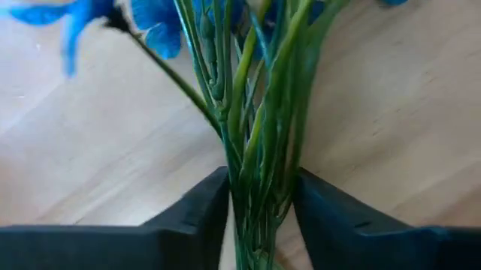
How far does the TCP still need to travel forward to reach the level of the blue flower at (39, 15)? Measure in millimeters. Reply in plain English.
Projected onto the approach axis, the distance from the fingertips to the blue flower at (39, 15) comes to 30 mm.
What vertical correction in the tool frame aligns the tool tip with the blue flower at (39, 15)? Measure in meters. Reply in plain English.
For the arm to point straight at the blue flower at (39, 15), its up/down shift in the end effector's frame is 0.071 m up.
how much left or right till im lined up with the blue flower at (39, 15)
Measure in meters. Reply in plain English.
The sideways correction needed to align the end effector with the blue flower at (39, 15) is 0.106 m left.
